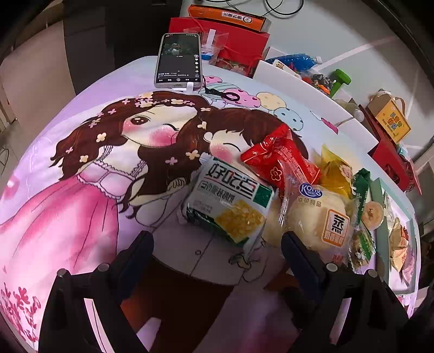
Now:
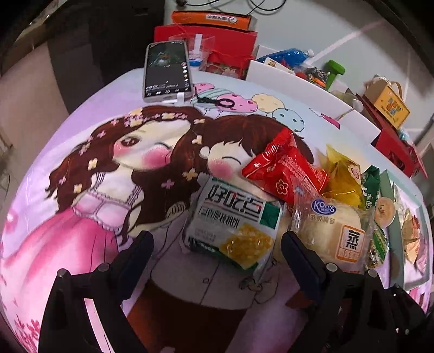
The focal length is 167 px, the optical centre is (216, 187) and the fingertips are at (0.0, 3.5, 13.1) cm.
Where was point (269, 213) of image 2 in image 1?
[262, 193]
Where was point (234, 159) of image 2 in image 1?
[234, 146]
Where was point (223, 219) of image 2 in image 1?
[220, 194]
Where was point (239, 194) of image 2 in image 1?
[237, 174]
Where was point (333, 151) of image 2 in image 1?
[328, 151]
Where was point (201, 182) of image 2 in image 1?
[202, 161]
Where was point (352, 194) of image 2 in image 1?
[341, 189]
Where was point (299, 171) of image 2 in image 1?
[293, 161]
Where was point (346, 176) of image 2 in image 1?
[338, 175]
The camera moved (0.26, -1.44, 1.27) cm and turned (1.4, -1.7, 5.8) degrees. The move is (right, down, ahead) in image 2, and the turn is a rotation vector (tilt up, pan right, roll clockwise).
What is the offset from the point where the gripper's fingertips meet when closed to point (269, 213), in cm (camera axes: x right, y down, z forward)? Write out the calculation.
In image 1: (262, 193)
Lens distortion: small
Corrected for the turn = (262, 193) rotated by (-1.4, 1.7, -5.8) degrees = (268, 192)
Shift in y = 192 − 213 = -21 px
Pixels from centre = 192 − 187 = 5 px
Depth = (focal length × move down − pixels from centre × move ahead) / shift = (167 × (-1.44) − 5 × 1.27) / (-21) = (-240.48 − 6.35) / (-21) = -246.83 / (-21) = 11.8 cm
Right of the camera ≈ 3.9 cm
Down from the camera ≈ 1.9 cm
Offset = (right, down, depth) − fingertips = (3.9, 1.9, 11.8) − (0.0, 3.5, 13.1) = (3.9, -1.6, -1.3) cm
If I closed now, would that point be between the fingertips? no
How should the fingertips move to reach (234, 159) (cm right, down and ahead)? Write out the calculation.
In image 1: (234, 146)
Lens distortion: small
Corrected for the turn = (234, 146) rotated by (-1.4, 1.7, -5.8) degrees = (235, 148)
Shift in y = 148 − 159 = -11 px
Pixels from centre = 148 − 187 = -39 px
Depth = (focal length × move down − pixels from centre × move ahead) / shift = (167 × (-1.44) − (-39) × 1.27) / (-11) = (-240.48 − (-49.53)) / (-11) = -190.95 / (-11) = 17.4 cm
Right of the camera = (x − centre x) × depth / focal length = (234 − 216) × 17.4 / 167 = 1.9 cm
Down from the camera = (y − centre y) × depth / focal length = (159 − 187) × 17.4 / 167 = -2.9 cm
Offset = (right, down, depth) − fingertips = (1.9, -2.9, 17.4) − (0.0, 3.5, 13.1) = (1.9, -6.4, 4.3) cm
If I closed now, would that point be between the fingertips? no
